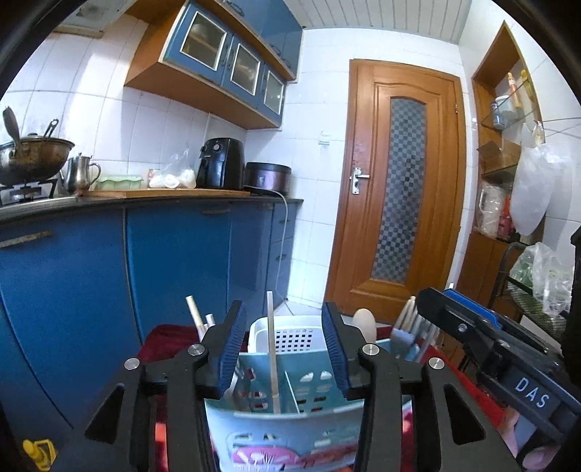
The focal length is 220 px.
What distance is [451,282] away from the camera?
123.6 centimetres

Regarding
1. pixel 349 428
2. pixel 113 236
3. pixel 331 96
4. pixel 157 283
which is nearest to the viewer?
pixel 349 428

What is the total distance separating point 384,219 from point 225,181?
101.2 centimetres

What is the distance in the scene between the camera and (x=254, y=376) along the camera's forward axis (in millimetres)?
166

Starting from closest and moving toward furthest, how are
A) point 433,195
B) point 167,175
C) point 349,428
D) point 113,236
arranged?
point 349,428
point 113,236
point 167,175
point 433,195

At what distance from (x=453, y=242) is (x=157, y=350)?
1637 mm

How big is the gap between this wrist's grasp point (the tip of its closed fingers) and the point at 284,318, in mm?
200

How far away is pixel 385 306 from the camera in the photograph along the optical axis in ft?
4.765

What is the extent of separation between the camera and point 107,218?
15.97 inches

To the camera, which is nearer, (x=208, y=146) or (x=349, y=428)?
(x=349, y=428)

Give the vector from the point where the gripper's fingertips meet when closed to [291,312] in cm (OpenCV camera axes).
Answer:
(4.0, 42.4, 144.1)

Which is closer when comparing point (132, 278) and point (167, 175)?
point (132, 278)

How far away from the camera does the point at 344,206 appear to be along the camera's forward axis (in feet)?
4.746

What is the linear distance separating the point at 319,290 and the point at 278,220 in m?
0.657

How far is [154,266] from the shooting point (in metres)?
0.572

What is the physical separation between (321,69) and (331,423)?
1931 mm

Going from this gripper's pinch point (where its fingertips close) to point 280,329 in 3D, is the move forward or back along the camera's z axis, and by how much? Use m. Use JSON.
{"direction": "forward", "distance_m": 0.184}

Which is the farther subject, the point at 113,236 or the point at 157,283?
the point at 157,283

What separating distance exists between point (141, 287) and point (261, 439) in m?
0.579

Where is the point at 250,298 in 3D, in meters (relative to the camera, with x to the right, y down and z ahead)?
(-0.193, 0.272, 1.182)

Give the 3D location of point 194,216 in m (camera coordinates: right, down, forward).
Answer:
(-0.302, -0.107, 0.689)

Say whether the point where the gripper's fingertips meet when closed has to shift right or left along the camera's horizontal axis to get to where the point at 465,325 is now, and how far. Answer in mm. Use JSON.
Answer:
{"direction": "right", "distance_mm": 96}

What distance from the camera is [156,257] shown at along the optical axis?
1.881 ft

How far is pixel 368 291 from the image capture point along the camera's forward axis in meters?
1.492

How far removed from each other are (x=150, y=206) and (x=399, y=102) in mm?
1587

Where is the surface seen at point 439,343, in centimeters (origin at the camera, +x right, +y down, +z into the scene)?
(102.6, 63.2, 114.1)

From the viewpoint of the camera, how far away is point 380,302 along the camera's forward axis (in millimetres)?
1461
